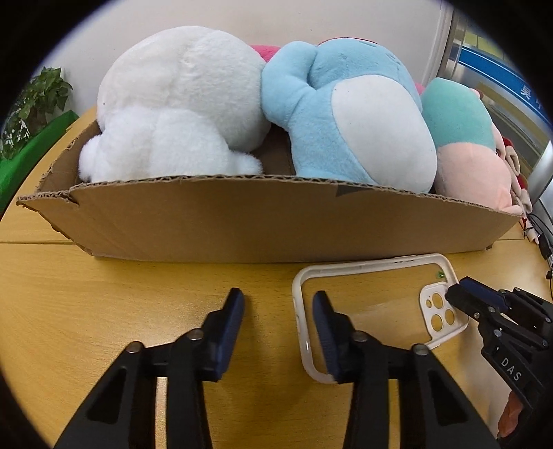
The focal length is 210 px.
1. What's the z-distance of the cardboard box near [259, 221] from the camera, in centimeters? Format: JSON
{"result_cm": 9}
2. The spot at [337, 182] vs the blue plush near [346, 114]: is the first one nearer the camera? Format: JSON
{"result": true}
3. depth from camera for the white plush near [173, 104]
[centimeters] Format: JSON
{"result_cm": 9}
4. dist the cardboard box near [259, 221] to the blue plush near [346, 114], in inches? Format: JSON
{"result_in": 3}
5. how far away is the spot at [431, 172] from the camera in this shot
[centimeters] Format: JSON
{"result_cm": 12}
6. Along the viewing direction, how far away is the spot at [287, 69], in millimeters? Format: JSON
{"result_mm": 113}
